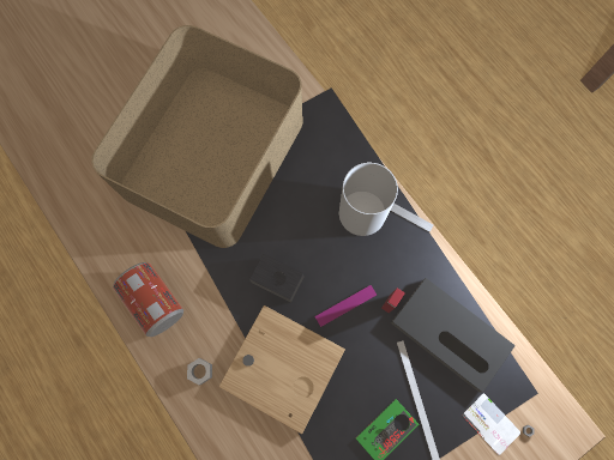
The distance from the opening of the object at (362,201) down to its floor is 0.138 meters.
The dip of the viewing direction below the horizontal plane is 75°.
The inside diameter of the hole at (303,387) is 0.035 meters.
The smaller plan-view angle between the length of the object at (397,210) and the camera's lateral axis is 31°.
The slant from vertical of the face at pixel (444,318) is 90°.
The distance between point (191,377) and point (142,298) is 0.157 meters.
